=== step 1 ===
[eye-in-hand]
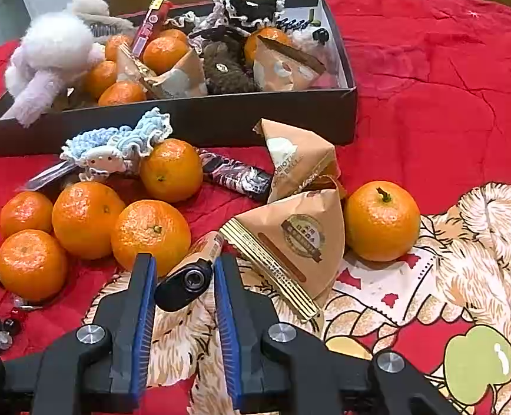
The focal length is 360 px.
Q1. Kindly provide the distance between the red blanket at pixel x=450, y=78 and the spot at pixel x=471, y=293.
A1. 20.1 cm

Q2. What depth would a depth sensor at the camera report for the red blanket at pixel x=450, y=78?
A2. 26.7 cm

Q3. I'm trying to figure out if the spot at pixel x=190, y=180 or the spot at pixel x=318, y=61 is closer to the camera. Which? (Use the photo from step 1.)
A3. The spot at pixel x=190, y=180

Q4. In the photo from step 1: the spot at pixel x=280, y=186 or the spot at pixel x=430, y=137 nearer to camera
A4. The spot at pixel x=280, y=186

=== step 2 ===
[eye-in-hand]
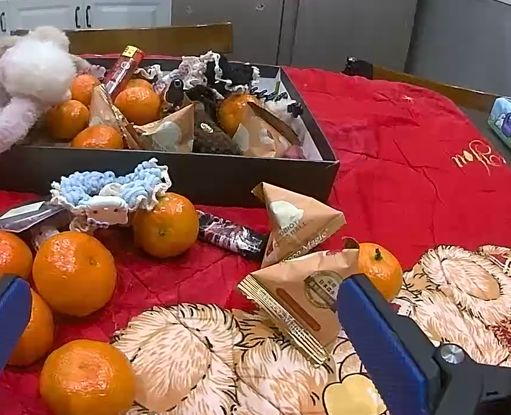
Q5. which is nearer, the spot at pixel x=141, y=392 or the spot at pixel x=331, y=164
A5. The spot at pixel x=141, y=392

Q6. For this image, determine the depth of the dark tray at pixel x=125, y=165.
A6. 21.6 cm

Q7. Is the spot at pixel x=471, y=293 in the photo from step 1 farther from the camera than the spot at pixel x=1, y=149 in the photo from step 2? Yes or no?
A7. No

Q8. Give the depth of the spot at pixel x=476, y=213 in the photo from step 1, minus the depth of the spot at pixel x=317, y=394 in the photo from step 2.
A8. 2.6 cm

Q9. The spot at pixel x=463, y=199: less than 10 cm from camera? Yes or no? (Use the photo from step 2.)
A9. No

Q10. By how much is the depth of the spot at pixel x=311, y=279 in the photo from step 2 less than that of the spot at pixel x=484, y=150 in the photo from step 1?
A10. 4.3 cm

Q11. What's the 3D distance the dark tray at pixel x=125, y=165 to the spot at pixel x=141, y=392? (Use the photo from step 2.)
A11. 13.7 cm

